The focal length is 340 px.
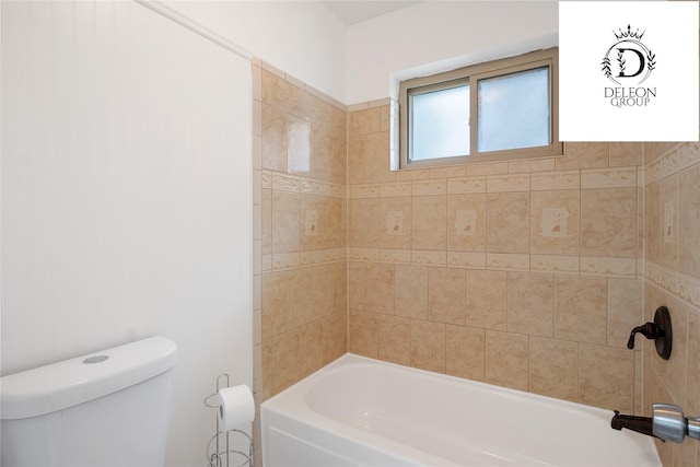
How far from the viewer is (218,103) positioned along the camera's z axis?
4.47 feet

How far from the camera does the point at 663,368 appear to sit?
1161 mm

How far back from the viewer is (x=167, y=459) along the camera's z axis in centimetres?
119

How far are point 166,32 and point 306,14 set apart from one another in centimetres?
90

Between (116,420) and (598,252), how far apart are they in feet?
6.18

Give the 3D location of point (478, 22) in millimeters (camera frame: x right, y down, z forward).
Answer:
(668, -1098, 1774)

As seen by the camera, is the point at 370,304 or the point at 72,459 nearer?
the point at 72,459

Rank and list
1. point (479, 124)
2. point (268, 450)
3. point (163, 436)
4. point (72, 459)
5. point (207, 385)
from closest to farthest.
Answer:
point (72, 459) → point (163, 436) → point (207, 385) → point (268, 450) → point (479, 124)

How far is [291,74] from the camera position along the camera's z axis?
5.67 ft

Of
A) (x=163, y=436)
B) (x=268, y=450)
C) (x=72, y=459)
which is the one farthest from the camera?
(x=268, y=450)

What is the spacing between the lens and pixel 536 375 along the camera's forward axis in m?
1.67

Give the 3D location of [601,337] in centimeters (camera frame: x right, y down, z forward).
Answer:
(112, 47, 153)

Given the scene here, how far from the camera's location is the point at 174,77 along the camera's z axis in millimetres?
1207

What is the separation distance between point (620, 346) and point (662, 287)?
44 cm

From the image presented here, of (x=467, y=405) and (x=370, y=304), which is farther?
(x=370, y=304)

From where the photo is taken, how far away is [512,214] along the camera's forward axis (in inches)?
67.1

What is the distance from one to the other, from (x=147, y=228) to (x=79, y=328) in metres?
0.35

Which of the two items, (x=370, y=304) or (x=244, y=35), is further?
(x=370, y=304)

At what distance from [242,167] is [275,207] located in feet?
0.83

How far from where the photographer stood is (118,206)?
1.06m

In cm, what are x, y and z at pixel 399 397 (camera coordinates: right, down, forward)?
(28, 93, 194)

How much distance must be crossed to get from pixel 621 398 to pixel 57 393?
2.03m

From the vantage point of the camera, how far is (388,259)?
206 cm
